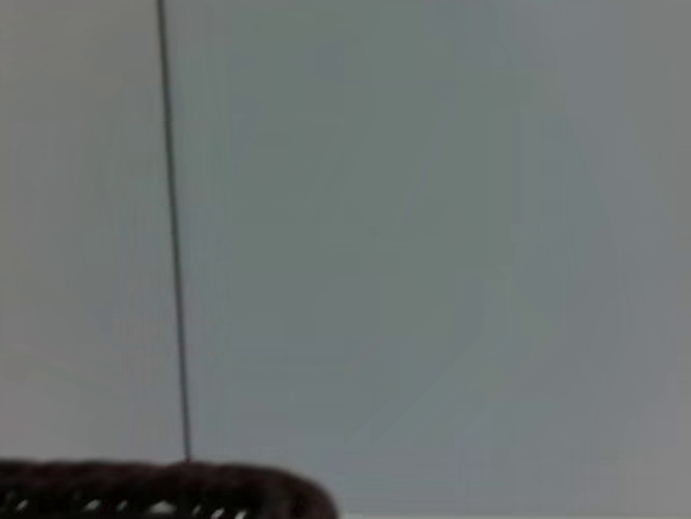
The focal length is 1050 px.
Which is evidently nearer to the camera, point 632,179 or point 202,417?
point 632,179

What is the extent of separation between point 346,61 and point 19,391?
0.26 metres

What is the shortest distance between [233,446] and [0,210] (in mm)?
182

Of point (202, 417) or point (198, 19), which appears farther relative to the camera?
point (202, 417)

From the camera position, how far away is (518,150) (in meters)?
0.54

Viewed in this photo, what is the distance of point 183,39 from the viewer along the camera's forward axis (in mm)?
527

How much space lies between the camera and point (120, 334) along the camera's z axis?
0.58 meters

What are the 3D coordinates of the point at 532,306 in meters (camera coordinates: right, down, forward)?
(0.099, 0.025, 0.560)

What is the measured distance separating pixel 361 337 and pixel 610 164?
0.526 ft

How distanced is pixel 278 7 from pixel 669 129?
205 mm

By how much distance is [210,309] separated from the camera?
579 millimetres

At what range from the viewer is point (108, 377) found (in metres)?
0.59

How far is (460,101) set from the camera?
53.6cm

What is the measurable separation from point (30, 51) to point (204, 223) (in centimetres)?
12.5

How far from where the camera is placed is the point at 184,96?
543 millimetres

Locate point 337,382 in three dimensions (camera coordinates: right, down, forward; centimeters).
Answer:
(-0.4, 6.8, 58.2)

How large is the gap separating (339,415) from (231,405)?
0.06m

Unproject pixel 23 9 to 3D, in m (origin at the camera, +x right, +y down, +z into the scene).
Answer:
(-0.160, -0.125, 0.521)

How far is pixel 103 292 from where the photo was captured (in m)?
0.58

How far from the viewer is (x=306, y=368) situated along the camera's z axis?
582 mm

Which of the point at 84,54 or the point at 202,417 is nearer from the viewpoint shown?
the point at 84,54
